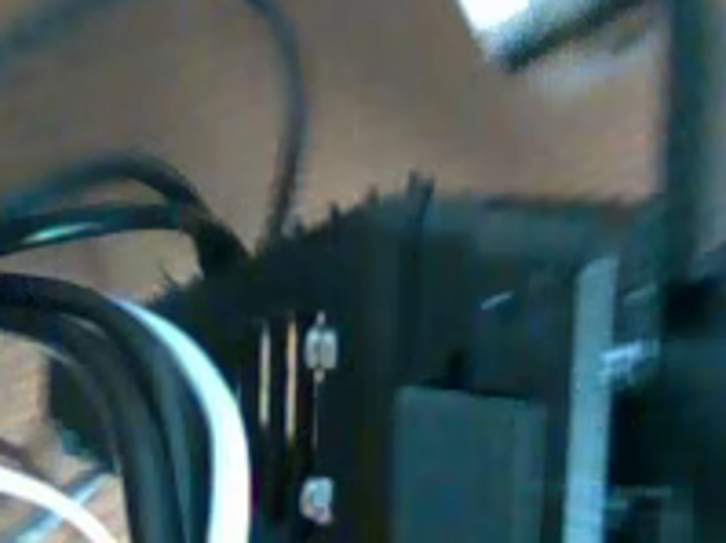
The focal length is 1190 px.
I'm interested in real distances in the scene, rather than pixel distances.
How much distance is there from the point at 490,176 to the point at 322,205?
0.232 feet

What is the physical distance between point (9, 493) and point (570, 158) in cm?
22.7

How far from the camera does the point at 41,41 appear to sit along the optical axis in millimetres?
276

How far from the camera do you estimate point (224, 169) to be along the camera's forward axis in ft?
1.005

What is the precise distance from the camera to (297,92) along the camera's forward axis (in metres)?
0.328

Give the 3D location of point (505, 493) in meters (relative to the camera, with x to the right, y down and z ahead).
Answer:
(0.015, 0.024, 0.130)

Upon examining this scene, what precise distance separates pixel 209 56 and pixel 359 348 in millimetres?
178

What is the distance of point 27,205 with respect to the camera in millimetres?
266

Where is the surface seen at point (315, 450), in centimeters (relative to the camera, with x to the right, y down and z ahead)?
(-0.7, 2.4, 15.8)

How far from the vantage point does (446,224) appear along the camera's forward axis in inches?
5.66

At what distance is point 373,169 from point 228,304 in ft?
0.587

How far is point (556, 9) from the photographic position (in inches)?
6.10

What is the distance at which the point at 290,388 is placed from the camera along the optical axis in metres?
0.161

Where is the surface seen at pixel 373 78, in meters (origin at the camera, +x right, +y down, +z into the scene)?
(0.002, -0.055, 0.349)

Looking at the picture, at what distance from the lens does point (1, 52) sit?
10.54 inches

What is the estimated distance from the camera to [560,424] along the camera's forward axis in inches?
4.99

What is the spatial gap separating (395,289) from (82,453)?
13.8cm
